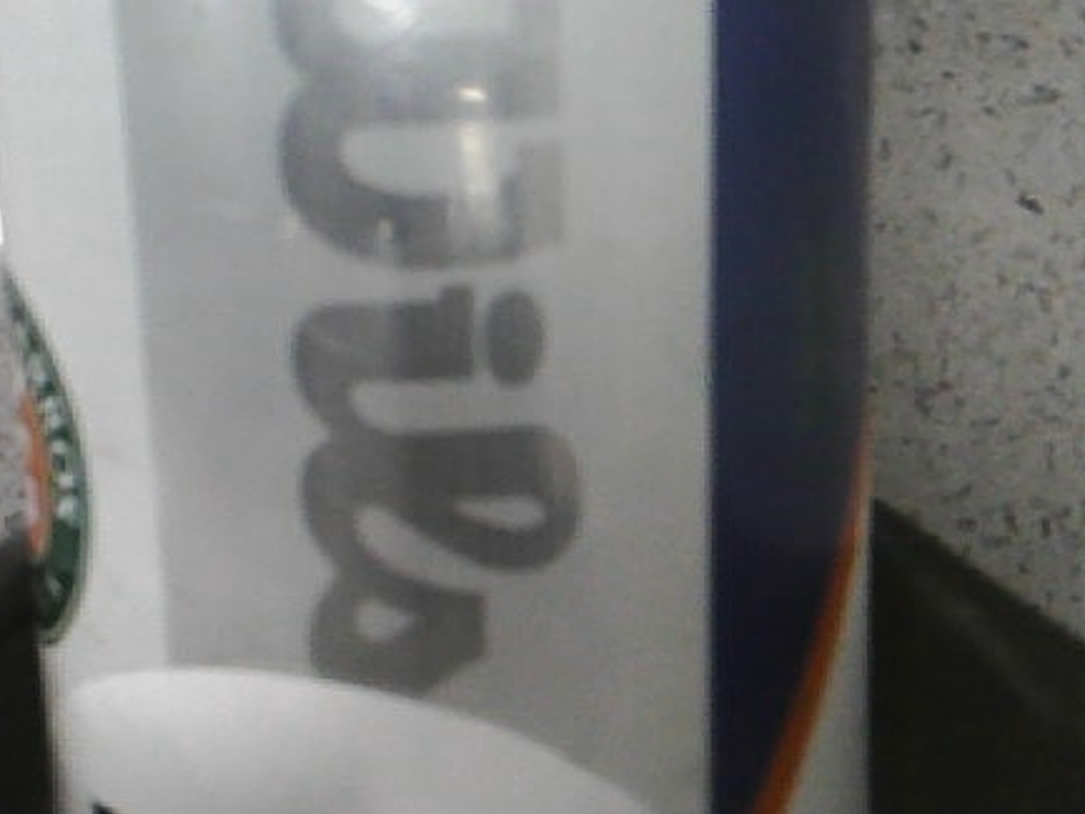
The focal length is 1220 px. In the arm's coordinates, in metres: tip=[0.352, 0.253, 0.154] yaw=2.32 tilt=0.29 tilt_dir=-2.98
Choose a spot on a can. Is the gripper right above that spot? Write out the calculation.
Can: at (424, 26)
Going straight down, the gripper lands at: (450, 603)
Error right in the image ≈ -0.007 m
Error up in the image ≈ 0.051 m
Image right, in the arm's axes = (cos(yaw), sin(yaw)) = (cos(2.32), sin(2.32)) = (-0.681, 0.732)
Image up, in the arm's axes = (-sin(yaw), cos(yaw)) = (-0.732, -0.681)
Move = error right × image right + error up × image up = -0.007 × (-0.681, 0.732) + 0.051 × (-0.732, -0.681) = (-0.033, -0.040) m
New position = tip + move = (0.352, 0.253) + (-0.033, -0.040) = (0.319, 0.213) m
Length of the move = √((-0.033)² + (-0.040)²) = 0.052 m
Lined up (within 0.02 m)? 0.052 ≥ 0.02, so no
